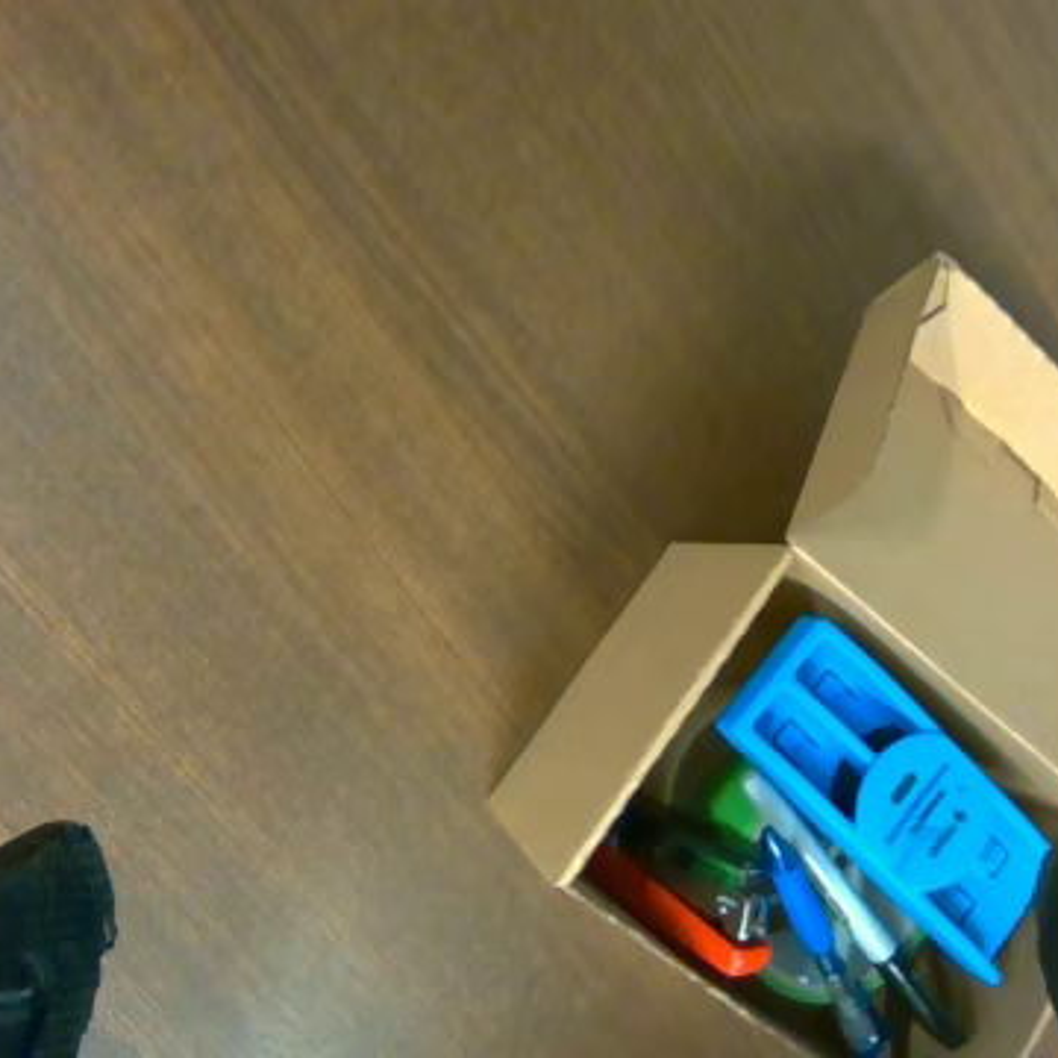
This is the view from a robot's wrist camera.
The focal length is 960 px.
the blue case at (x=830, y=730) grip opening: 5.3 centimeters
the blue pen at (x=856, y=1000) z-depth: 34.4 centimeters
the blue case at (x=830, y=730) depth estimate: 32.2 centimeters
